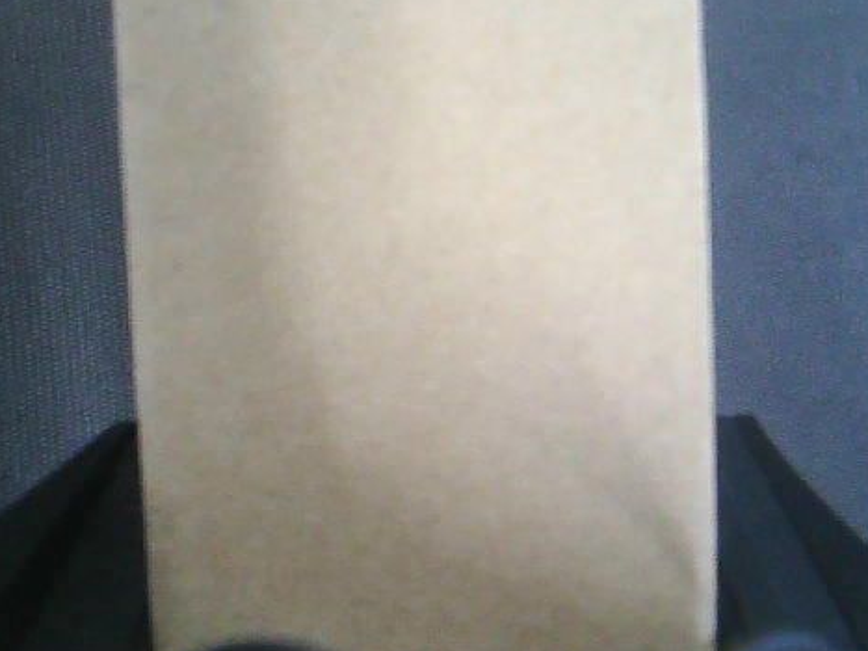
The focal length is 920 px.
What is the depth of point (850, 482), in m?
0.306
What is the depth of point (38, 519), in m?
0.080
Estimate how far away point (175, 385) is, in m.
0.078
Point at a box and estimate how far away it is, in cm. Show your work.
Pixel: (404, 220)
Edges: (131, 265), (707, 246)
Apparent size = sqrt((707 - 131)**2 + (265 - 246)**2) = 576 px
Real size ~ 4.9 cm
Depth = focal length * real size / apparent size = 920 * 4.9 / 576 = 7.8 cm
